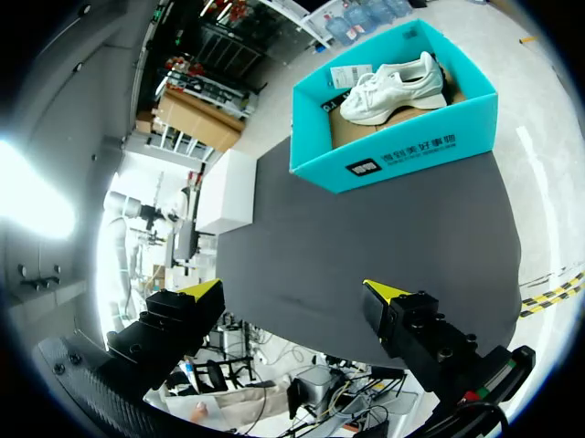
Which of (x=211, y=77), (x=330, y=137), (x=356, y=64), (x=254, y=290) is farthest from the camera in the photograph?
(x=211, y=77)

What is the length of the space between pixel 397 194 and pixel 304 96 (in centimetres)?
36.6

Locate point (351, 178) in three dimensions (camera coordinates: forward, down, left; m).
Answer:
(0.390, -0.076, -0.123)

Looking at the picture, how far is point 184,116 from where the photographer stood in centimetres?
274.9

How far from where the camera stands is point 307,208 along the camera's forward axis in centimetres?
55.0

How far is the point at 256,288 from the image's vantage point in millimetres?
664

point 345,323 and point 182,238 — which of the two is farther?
point 182,238

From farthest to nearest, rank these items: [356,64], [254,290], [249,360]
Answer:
[249,360] > [254,290] > [356,64]

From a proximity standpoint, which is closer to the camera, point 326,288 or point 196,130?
point 326,288

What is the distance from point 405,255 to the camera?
32.1 cm

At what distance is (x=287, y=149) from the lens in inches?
27.05

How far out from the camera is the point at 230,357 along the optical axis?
1.66 m

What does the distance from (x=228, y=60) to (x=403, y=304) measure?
5.15m

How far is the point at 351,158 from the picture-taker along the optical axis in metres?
0.31

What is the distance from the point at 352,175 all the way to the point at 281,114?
2.35 m

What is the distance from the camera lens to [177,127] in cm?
298.0

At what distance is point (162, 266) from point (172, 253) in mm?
1556

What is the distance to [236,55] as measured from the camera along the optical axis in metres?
3.18

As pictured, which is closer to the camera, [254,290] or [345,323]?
[345,323]

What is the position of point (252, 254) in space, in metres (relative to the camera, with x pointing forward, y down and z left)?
(0.724, 0.153, 0.155)

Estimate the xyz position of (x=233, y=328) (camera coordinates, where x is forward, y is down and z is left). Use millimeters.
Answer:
(1821, 1282, 665)

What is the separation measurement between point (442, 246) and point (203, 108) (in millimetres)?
3677

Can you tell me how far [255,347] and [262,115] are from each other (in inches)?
127.58
